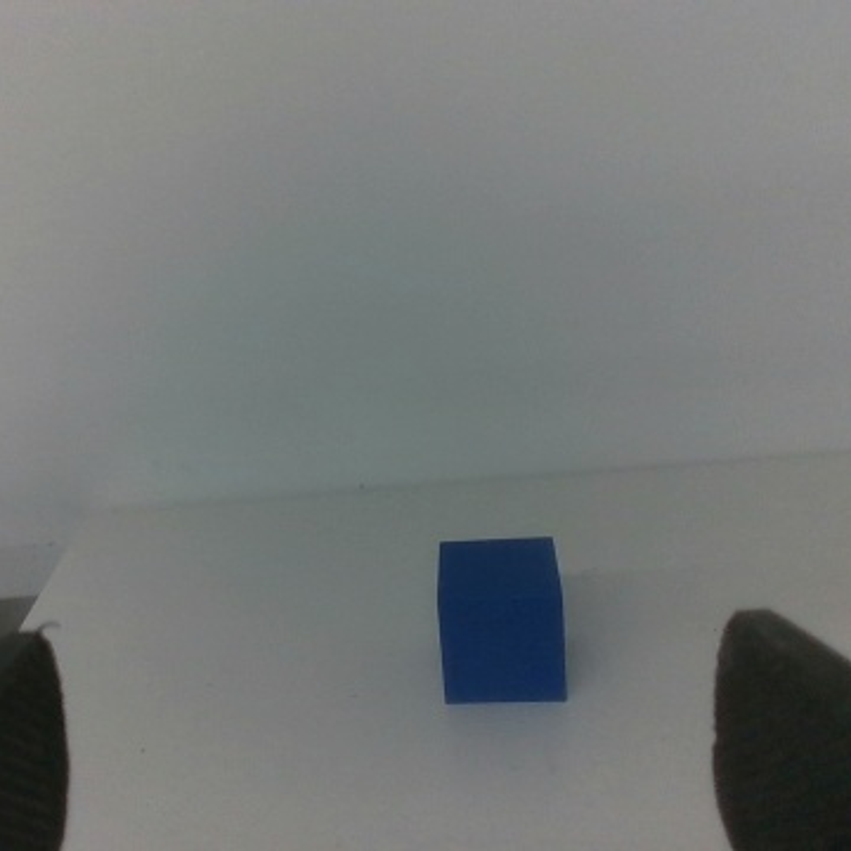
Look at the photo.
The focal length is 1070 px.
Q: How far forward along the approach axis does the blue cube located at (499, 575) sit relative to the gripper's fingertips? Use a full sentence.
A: For the fingertips to be even with the blue cube located at (499, 575), the arm must advance 0.293 meters.
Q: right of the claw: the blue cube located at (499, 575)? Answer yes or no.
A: yes
